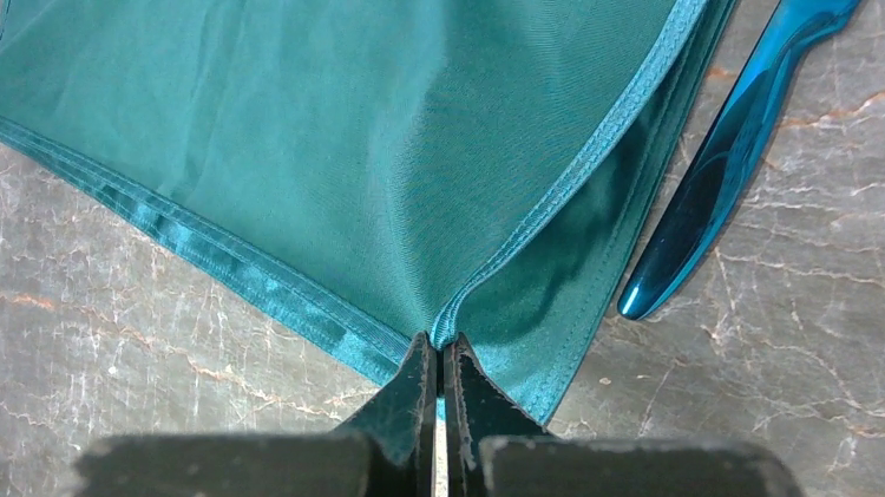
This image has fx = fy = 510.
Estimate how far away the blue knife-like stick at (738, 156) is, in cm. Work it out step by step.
True size ≈ 1.8 cm
Endpoints: (705, 136), (757, 168)
Apparent size = sqrt((757 - 705)^2 + (168 - 136)^2) = 61 px
Distance = focal length * true size / apparent size = 510 * 1.8 / 61 = 15.0 cm
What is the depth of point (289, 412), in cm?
24.4
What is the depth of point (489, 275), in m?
0.20
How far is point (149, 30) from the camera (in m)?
0.30
